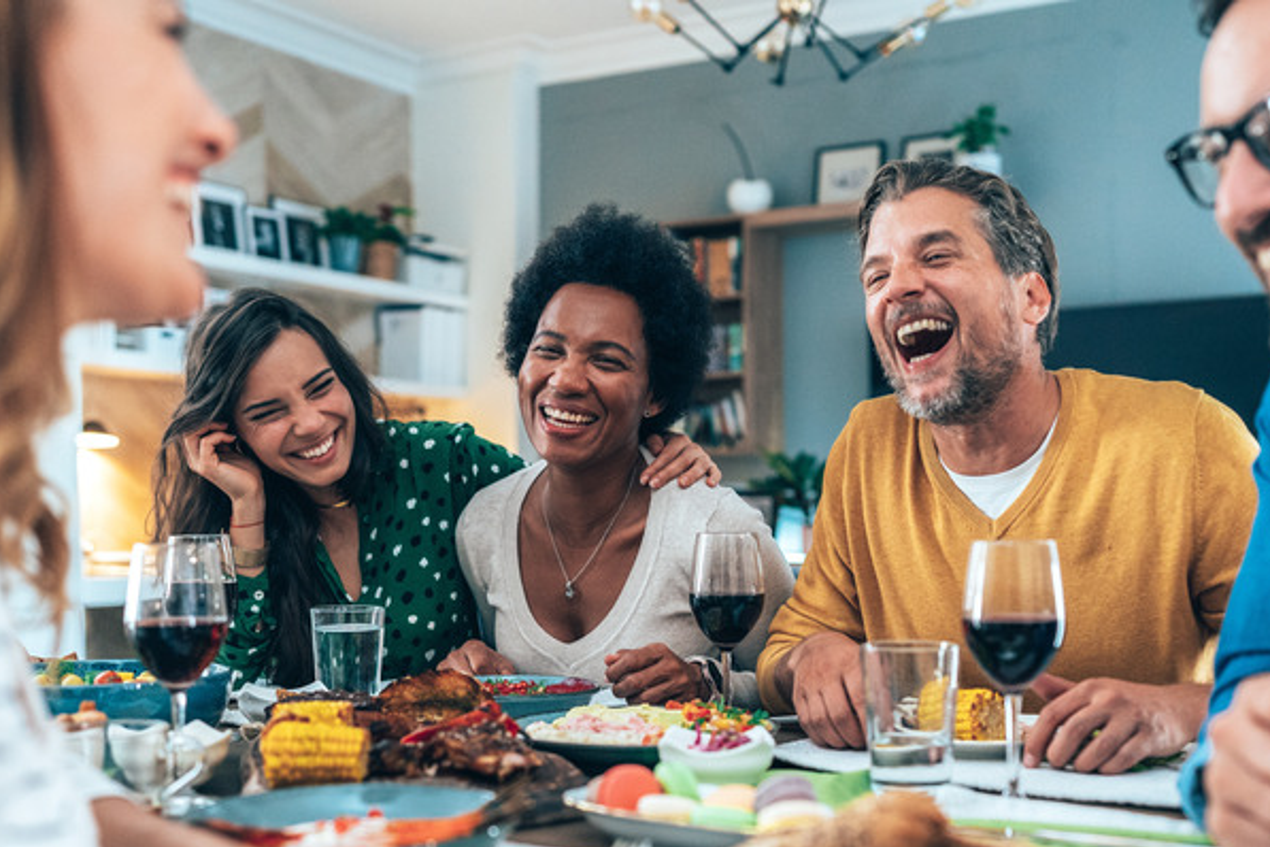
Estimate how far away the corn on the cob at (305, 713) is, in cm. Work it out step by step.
Endpoints: (270, 714), (353, 712)
Real size ~ 8.0 cm
Apparent size = sqrt((353 - 270)**2 + (714 - 712)**2) = 83 px
Focal length ~ 1220 px
Depth = focal length * real size / apparent size = 1220 * 8.0 / 83 = 117.6 cm
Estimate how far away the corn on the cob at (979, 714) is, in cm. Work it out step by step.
Endpoints: (979, 688), (979, 741)
Real size ~ 5.8 cm
Apparent size = 741 - 688 = 53 px
Depth = focal length * real size / apparent size = 1220 * 5.8 / 53 = 133.5 cm
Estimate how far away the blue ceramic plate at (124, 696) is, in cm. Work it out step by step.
Endpoints: (41, 688), (226, 701)
Real size ~ 21.1 cm
Apparent size = sqrt((226 - 41)**2 + (701 - 688)**2) = 185 px
Depth = focal length * real size / apparent size = 1220 * 21.1 / 185 = 139.1 cm
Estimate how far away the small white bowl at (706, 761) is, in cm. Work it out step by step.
Endpoints: (658, 756), (773, 755)
Real size ~ 10.8 cm
Apparent size = sqrt((773 - 658)**2 + (756 - 755)**2) = 115 px
Depth = focal length * real size / apparent size = 1220 * 10.8 / 115 = 114.6 cm
